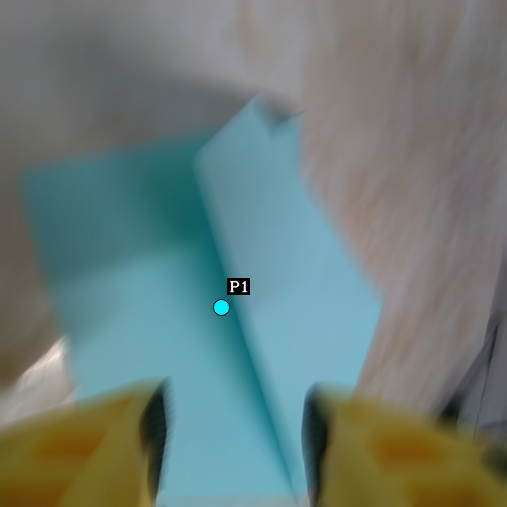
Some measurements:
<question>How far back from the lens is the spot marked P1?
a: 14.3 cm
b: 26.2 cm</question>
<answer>a</answer>
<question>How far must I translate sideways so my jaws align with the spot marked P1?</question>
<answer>0.6 cm to the left</answer>
